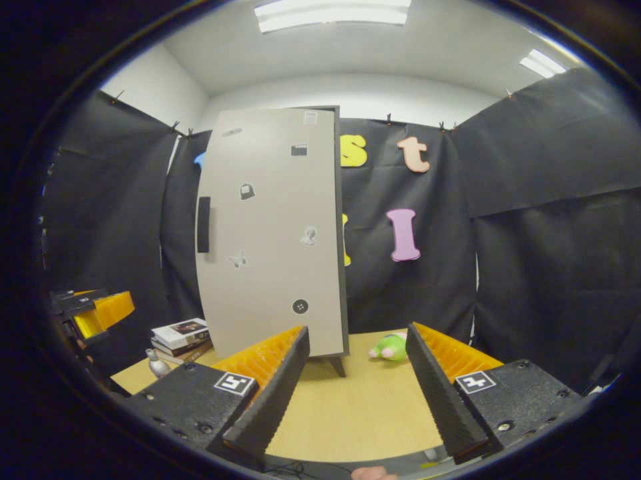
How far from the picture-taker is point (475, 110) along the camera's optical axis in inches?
51.70

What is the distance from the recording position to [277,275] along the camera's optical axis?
533 millimetres

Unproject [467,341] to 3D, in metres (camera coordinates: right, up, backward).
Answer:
(0.942, -0.768, -1.015)

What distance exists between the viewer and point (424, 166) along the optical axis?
109.4 cm

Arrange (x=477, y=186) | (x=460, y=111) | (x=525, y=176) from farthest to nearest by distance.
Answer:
(x=460, y=111), (x=477, y=186), (x=525, y=176)

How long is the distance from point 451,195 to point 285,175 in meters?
0.988

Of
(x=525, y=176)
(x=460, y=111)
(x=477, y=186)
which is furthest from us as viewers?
(x=460, y=111)

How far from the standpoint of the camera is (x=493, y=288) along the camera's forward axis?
0.850 m

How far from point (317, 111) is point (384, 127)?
81.1cm

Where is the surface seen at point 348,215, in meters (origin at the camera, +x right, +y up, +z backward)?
(0.149, 0.152, -1.128)

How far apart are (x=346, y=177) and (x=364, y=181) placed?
10.2 cm

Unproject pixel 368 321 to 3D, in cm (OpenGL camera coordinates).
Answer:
(25.3, -50.5, -107.3)

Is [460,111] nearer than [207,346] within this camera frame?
No

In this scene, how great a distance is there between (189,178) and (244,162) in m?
0.861

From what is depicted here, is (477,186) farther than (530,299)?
Yes

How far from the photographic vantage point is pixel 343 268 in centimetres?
54.2

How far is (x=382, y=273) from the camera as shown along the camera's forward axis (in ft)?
3.557

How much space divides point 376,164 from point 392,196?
0.243 metres

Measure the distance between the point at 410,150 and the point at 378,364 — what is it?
129.5 centimetres

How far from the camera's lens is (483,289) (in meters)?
0.926

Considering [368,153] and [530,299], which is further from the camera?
[368,153]

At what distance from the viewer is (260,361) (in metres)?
0.099

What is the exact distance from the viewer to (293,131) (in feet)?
1.861
